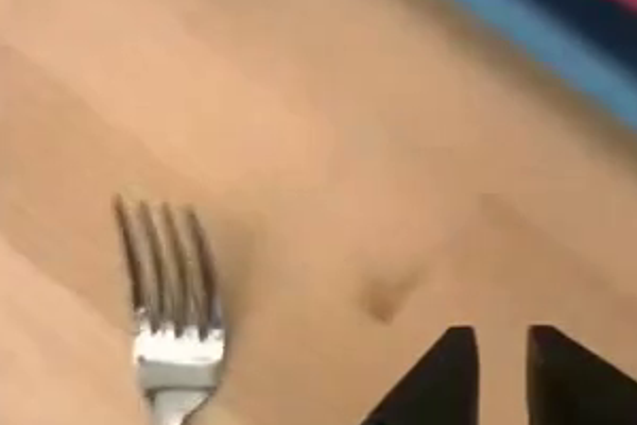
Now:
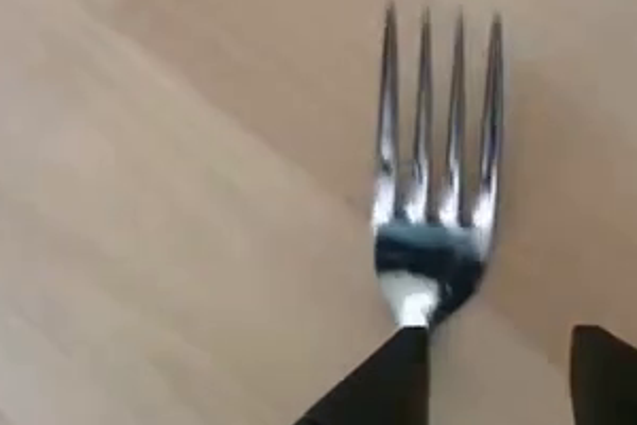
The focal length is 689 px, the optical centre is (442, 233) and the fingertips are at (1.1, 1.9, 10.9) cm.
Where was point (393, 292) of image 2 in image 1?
[152, 398]
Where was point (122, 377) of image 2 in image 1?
out of view
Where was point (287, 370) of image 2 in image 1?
out of view
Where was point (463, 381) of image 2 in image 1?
out of view
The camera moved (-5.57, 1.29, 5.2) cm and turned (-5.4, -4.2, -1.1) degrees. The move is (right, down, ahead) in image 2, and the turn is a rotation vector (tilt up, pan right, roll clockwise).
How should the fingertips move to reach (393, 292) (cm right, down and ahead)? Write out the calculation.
Same point in image 1: (152, 398)
Lens distortion: small
Corrected for the turn = (152, 398) rotated by (5.4, 4.2, 1.1) degrees = (212, 322)
Disparity in x = 212 − 393 = -181 px
Pixels from centre = 212 − 442 = -230 px
Depth = (focal length × move right − pixels from centre × move ahead) ÷ disparity = (689 × (-5.57) − (-230) × 5.2) ÷ (-181) = (-3837.73 − (-1196)) ÷ (-181) = -2641.73 ÷ (-181) = 14.6 cm
Right of the camera = (x − centre x) × depth ÷ focal length = (393 − 442) × 14.6 ÷ 689 = -1.0 cm
Down from the camera = (y − centre y) × depth ÷ focal length = (292 − 233) × 14.6 ÷ 689 = 1.3 cm
From the fingertips = (right, down, depth) − fingertips = (-1.0, 1.3, 14.6) − (1.1, 1.9, 10.9) = (-2.1, -0.6, 3.7) cm
Would the fingertips close on that exact spot? no
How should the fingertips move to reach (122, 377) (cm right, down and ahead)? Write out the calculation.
Same point in image 1: out of view, so can't triangulate
Depth ≈ 15.7 cm
Right of the camera = (x − centre x) × depth ÷ focal length = (122 − 442) × 15.7 ÷ 689 = -7.3 cm
Down from the camera = (y − centre y) × depth ÷ focal length = (377 − 233) × 15.7 ÷ 689 = 3.3 cm
From the fingertips = (right, down, depth) − fingertips = (-7.3, 3.3, 15.7) − (1.1, 1.9, 10.9) = (-8.4, 1.4, 4.8) cm
Would the fingertips close on that exact spot? no
